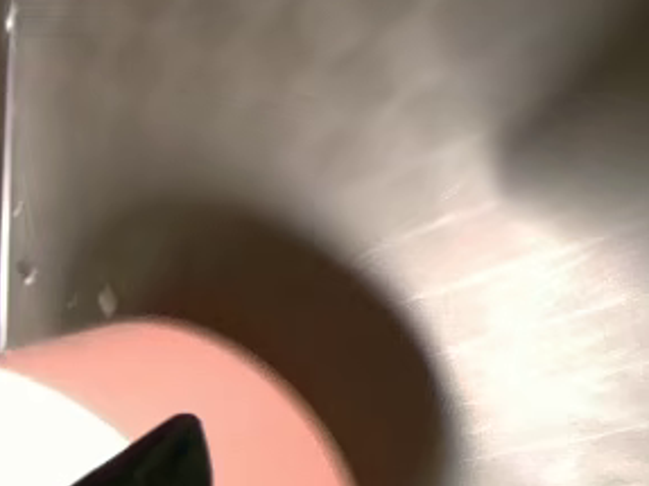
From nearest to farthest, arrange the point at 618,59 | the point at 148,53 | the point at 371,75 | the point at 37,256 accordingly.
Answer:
1. the point at 618,59
2. the point at 371,75
3. the point at 148,53
4. the point at 37,256

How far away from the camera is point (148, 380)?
6.27 inches

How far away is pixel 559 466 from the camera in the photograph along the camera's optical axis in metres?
0.14

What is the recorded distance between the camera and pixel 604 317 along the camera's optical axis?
129 mm

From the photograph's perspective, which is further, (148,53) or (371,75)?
(148,53)

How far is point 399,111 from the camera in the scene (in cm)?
13.8

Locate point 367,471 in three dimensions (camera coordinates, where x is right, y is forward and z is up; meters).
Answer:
(0.011, 0.173, -0.053)

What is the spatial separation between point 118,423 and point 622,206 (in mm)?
99

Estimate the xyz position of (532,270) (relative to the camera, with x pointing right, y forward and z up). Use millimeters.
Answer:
(39, 134, -5)

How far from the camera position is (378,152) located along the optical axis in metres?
0.14

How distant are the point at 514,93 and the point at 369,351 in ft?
0.21

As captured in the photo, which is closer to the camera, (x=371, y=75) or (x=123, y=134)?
(x=371, y=75)

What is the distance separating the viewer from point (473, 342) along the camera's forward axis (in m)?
0.15

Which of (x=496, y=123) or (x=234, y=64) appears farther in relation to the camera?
(x=234, y=64)

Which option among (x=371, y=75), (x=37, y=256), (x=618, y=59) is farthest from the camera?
(x=37, y=256)

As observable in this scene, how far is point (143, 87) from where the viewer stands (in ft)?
0.56

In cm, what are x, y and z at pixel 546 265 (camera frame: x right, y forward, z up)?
(4.1, 13.2, -0.4)

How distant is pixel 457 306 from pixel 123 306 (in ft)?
0.30

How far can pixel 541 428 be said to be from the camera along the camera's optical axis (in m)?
0.14

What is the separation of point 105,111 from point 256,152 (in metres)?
0.04

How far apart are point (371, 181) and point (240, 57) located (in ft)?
0.12

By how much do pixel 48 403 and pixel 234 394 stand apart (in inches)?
1.39

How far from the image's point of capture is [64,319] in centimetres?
21.2
